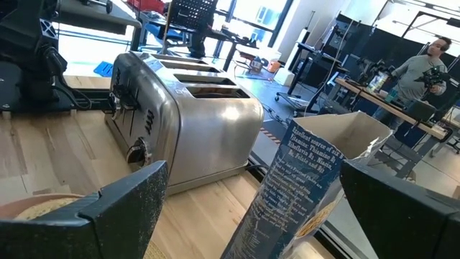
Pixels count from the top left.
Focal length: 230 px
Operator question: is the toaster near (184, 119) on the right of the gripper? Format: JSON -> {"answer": false}
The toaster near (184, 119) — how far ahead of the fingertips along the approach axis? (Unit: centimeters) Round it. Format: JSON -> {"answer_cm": 25}
